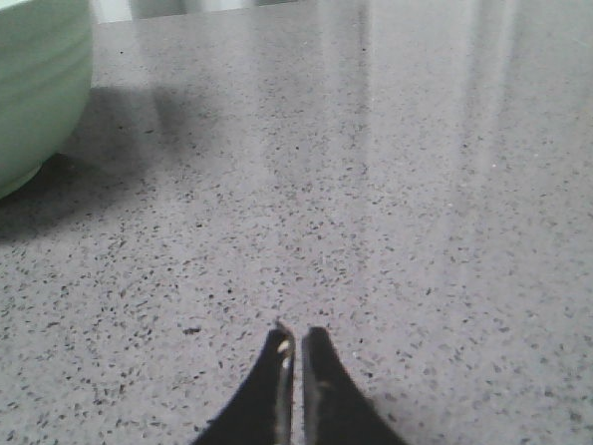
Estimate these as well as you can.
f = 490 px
**Question:** What distance is the green bowl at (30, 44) from the camera at, in centimetres? Return JSON.
**Answer:** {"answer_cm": 20.4}

**Question:** How far above or below the gripper's pointing line does the green bowl sit in the in-hand camera, in centimetres? Return JSON. Use signs: + is up.
**Answer:** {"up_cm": 7.1}

**Question:** Whether the green bowl is to the gripper's right. Return JSON.
**Answer:** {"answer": false}

